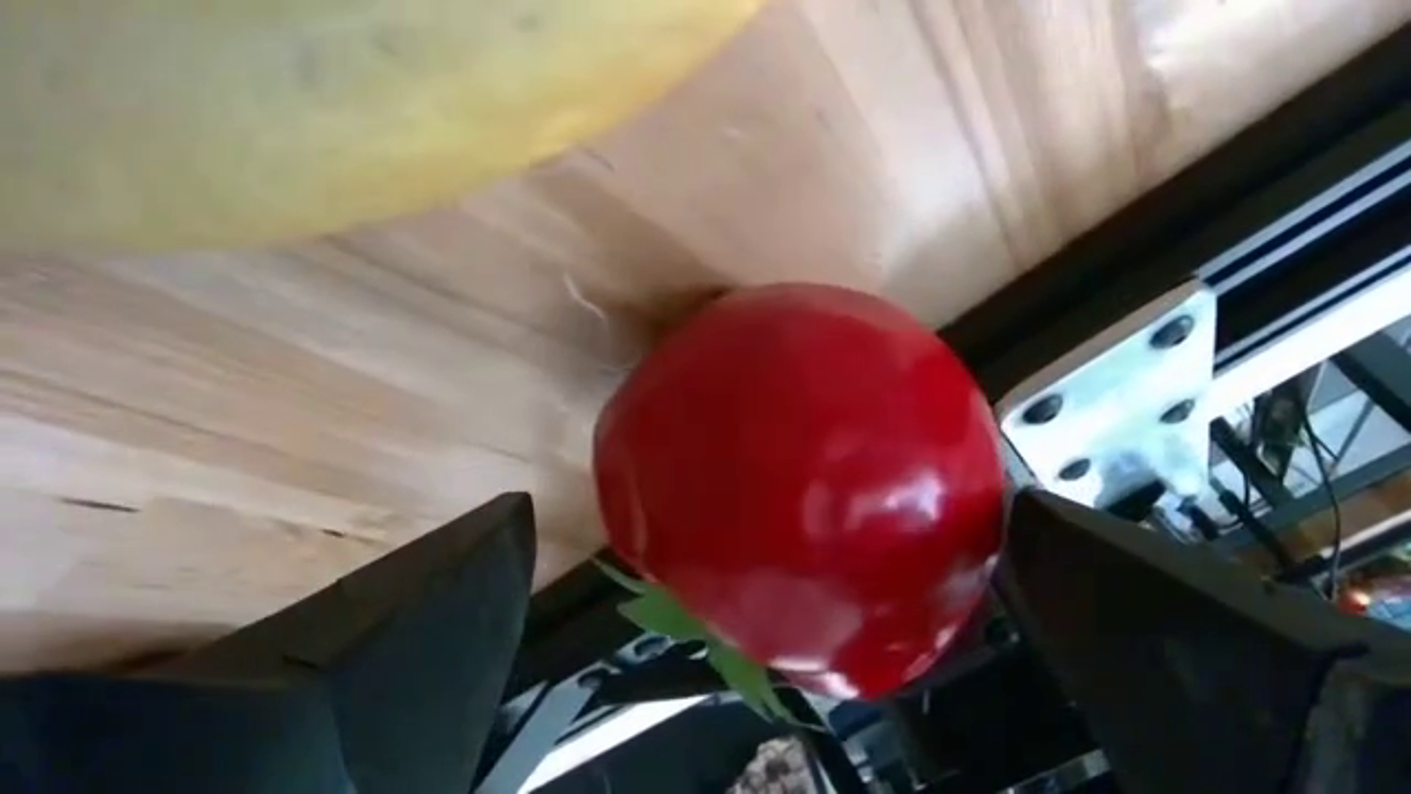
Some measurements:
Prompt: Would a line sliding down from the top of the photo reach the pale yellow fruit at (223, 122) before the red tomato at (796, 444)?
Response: yes

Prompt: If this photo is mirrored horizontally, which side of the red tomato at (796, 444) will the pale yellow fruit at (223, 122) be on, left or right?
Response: right

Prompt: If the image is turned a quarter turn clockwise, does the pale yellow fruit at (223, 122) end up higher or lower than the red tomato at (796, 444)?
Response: higher

